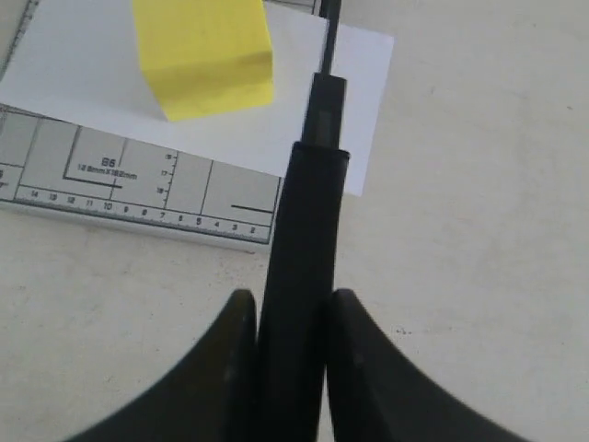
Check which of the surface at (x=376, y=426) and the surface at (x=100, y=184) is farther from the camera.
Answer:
the surface at (x=100, y=184)
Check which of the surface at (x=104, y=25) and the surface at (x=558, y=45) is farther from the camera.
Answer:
the surface at (x=558, y=45)
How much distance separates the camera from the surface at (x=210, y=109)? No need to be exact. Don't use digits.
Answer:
two hundred fifty-seven millimetres
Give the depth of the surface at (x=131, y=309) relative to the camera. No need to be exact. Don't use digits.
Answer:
two hundred seventy-four millimetres
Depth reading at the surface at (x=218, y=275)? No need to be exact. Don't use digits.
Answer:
two hundred eighty millimetres
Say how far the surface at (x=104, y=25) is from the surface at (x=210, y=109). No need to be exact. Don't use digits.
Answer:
eighty-seven millimetres
